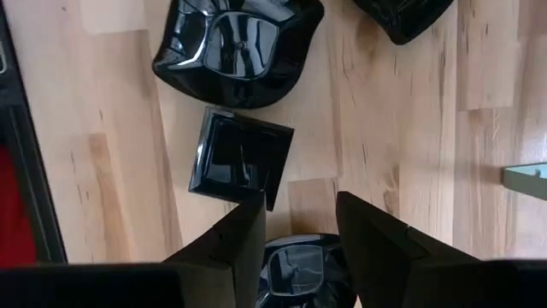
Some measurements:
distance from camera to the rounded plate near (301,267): 21.1 cm
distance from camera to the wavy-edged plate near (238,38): 16.8 cm
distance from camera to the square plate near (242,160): 20.2 cm
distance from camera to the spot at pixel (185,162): 21.0 cm
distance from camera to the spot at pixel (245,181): 20.4 cm
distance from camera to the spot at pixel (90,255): 22.2 cm
